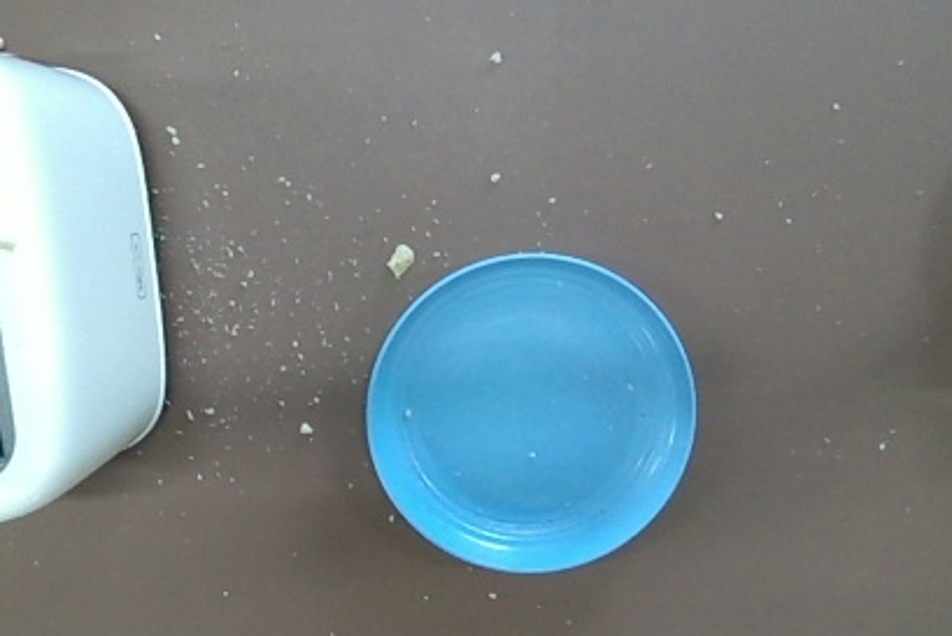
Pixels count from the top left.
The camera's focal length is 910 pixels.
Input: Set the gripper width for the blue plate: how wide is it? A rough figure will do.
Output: 196mm.
